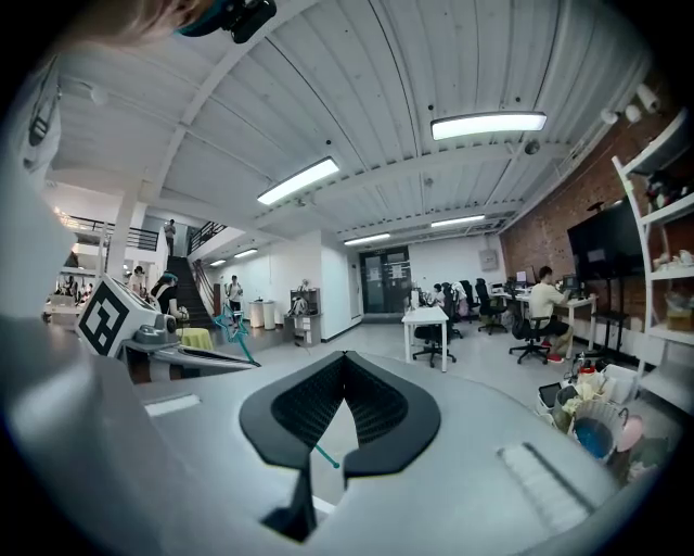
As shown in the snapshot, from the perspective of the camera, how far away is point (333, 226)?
412.5cm

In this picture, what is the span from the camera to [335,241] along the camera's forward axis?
456.2 cm

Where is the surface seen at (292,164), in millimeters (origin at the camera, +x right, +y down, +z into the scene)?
(-733, -1457, 1871)

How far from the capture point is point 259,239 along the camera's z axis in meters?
4.397

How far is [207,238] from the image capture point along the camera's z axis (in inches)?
198.36

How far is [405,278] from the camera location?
5.025 m

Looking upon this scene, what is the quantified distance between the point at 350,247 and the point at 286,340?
3395 millimetres

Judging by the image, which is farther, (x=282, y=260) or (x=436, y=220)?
(x=282, y=260)

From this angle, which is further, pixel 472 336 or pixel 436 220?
pixel 436 220

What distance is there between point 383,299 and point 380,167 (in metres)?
4.033

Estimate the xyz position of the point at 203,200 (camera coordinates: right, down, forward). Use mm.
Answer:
(-2542, -1307, 2183)

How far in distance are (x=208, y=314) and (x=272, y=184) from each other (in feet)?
14.903

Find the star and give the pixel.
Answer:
[230,323]

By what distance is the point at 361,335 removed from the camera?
4.102 metres

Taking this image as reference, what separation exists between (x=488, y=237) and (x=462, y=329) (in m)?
2.951

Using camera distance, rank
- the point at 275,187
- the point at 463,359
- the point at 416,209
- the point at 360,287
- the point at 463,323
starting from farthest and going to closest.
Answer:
the point at 360,287 > the point at 463,323 > the point at 416,209 > the point at 463,359 > the point at 275,187

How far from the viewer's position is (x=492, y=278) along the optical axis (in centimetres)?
393.6

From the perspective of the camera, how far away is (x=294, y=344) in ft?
11.573
